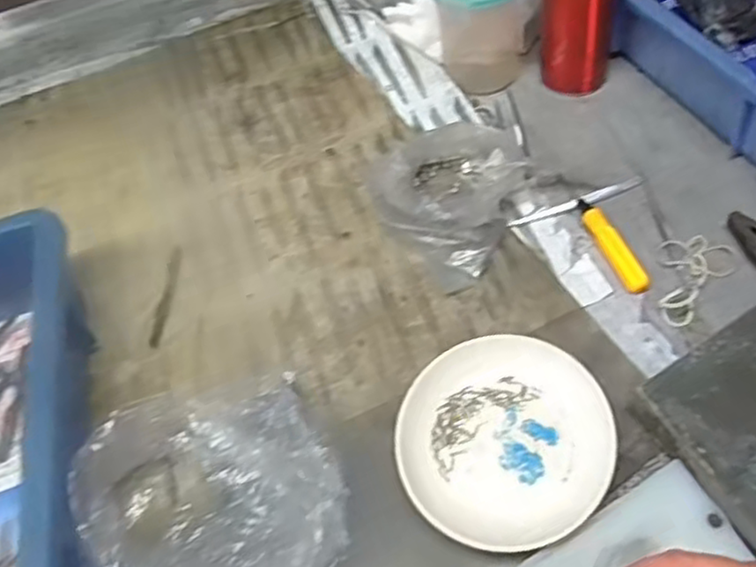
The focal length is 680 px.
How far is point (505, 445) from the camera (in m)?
0.377
